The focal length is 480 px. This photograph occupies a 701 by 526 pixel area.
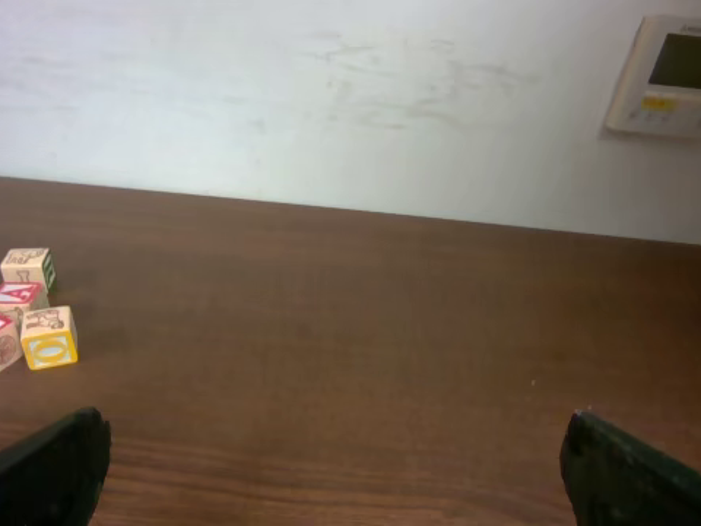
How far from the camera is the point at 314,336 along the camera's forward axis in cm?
39.8

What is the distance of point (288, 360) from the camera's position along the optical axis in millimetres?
368

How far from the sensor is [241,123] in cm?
58.2

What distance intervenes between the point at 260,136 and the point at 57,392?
382 millimetres

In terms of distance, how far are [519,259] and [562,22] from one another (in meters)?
0.270

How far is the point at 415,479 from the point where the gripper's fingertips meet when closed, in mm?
221

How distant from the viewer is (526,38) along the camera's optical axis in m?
0.540

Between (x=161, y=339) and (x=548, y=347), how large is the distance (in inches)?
13.02

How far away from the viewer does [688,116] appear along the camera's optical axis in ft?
1.904

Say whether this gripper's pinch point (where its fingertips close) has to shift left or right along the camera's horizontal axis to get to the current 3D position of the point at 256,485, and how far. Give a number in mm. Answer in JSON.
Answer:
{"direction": "left", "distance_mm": 51}

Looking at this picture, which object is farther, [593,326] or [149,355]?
[593,326]

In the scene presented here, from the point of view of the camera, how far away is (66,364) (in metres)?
0.333

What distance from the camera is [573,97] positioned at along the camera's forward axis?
0.573 meters

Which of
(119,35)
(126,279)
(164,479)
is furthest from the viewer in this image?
(119,35)

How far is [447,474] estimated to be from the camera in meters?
0.295

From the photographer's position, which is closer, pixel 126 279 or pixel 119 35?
pixel 126 279

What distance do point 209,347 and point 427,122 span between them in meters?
0.381

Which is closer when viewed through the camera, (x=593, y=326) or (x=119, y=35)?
(x=593, y=326)

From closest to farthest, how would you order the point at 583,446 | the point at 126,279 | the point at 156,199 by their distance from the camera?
the point at 583,446 → the point at 126,279 → the point at 156,199

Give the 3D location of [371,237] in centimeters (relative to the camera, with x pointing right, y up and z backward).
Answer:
(2.5, 3.1, -57.6)

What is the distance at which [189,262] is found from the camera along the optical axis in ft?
1.566

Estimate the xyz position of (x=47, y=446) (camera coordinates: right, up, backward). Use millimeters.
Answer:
(-49, -30, -74)

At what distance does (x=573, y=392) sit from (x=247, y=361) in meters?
0.256

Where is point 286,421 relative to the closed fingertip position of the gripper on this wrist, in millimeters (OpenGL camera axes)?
(-39, -71, -221)

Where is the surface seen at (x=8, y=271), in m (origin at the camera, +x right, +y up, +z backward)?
(-0.282, -0.007, -0.377)

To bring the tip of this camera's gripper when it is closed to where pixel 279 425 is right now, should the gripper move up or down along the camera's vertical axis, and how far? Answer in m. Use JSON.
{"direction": "down", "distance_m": 0.073}

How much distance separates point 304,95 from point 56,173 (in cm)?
34.7
